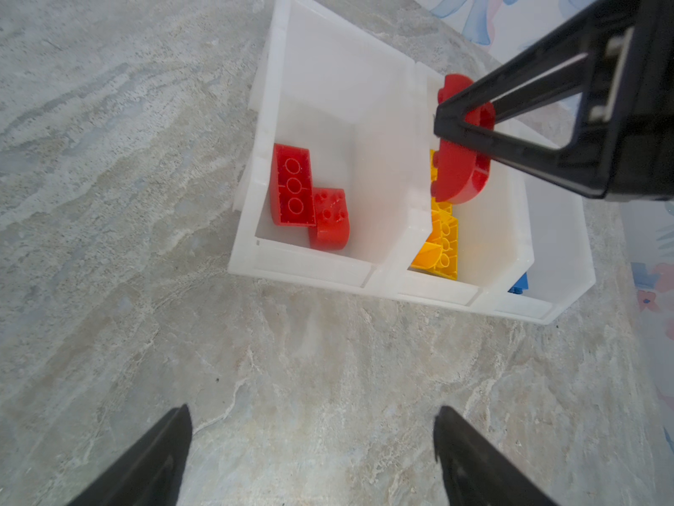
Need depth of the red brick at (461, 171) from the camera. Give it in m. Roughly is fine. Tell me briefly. About 0.18 m from the camera.
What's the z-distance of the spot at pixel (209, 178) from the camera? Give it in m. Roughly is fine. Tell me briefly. Estimated at 0.22 m.
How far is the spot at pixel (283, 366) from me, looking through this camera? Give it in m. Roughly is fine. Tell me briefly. Its depth is about 0.22 m.
